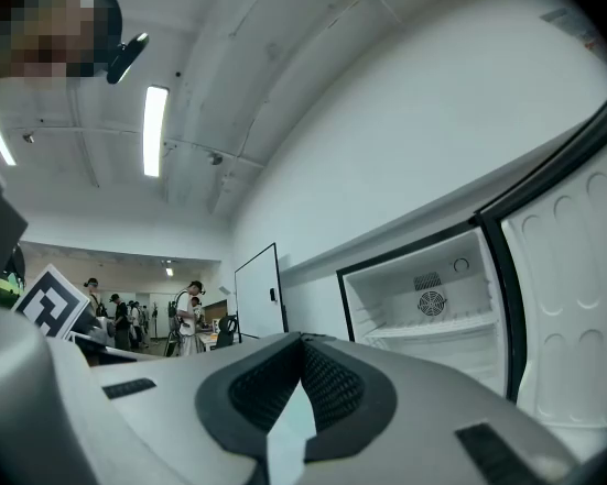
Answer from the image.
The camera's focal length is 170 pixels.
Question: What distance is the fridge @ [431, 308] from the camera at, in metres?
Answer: 0.44

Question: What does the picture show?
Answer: A wide-angle view past a grey and black gripper shows an open, empty fridge on the right, a whiteboard by a white wall, and several people in the background of a bright room.

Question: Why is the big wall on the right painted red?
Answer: The wall on the right is white, not red.

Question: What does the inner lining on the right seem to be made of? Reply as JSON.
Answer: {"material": "plastic"}

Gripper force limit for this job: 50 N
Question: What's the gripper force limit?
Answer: 50 N

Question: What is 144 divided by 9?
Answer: 16

